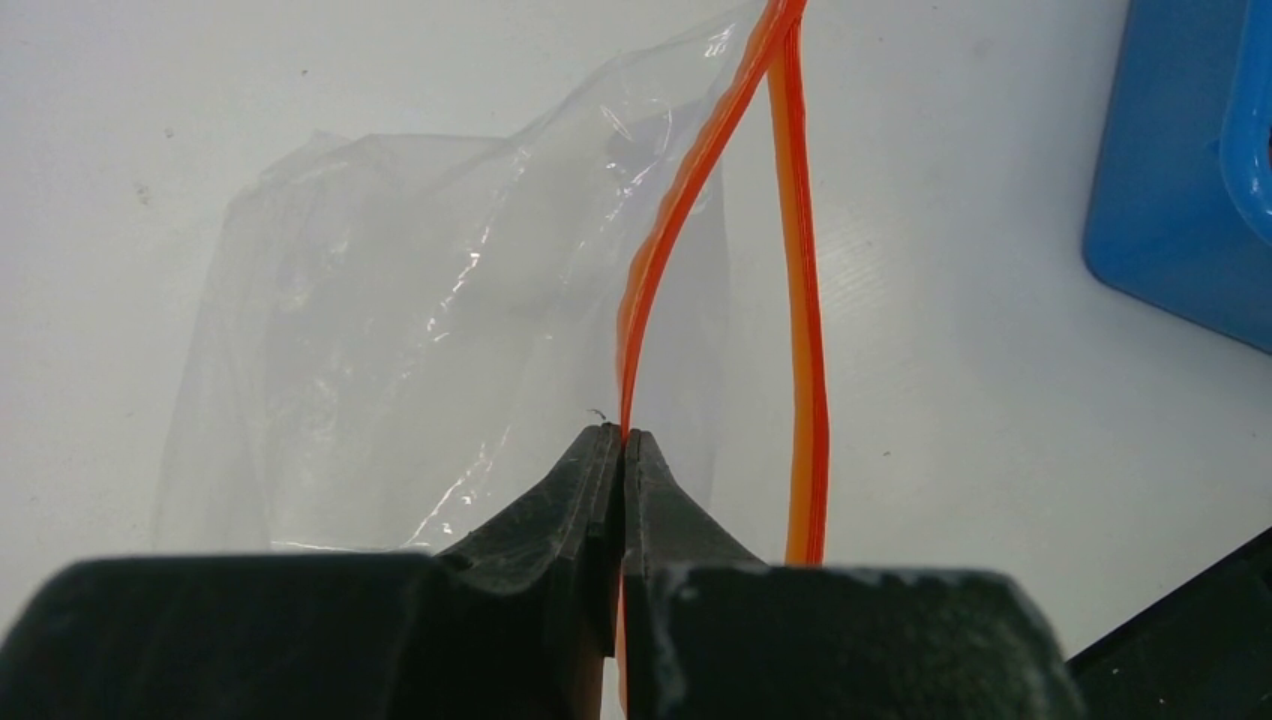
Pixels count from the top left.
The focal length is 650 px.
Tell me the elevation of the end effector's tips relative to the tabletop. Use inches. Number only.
7.5
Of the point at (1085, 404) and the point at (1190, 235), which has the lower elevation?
point at (1085, 404)
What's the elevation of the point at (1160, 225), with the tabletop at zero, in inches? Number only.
2.7
